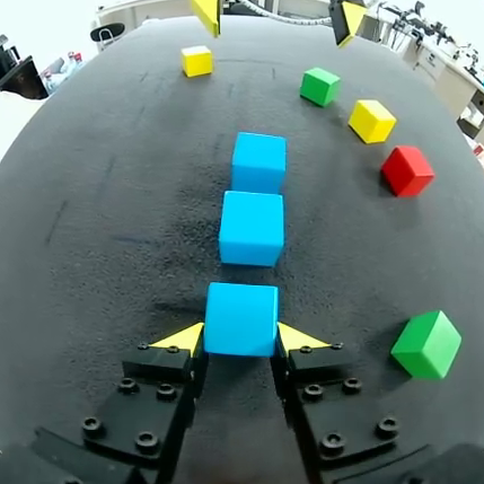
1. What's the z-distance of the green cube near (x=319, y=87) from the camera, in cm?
That's 19.4 cm.
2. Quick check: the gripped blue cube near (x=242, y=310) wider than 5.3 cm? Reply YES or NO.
NO
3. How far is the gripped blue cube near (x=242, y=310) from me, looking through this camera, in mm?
I'd estimate 94 mm.
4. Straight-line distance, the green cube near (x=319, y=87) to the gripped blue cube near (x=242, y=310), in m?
Looks like 0.220 m.
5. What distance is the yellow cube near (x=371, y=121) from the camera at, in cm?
Roughly 17.0 cm from the viewpoint.
